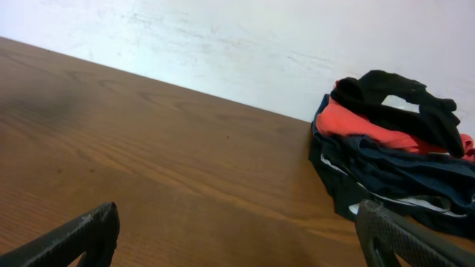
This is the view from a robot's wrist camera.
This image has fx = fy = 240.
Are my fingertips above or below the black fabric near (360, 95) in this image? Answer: In the image, the fingertips are below the black fabric near (360, 95).
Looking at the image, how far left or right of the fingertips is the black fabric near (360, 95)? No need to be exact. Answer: The lateral move that lines the hand up with the black fabric near (360, 95) is 0.20 m right.
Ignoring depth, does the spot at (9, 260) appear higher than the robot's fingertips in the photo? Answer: No.
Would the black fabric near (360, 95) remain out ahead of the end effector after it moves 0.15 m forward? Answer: yes
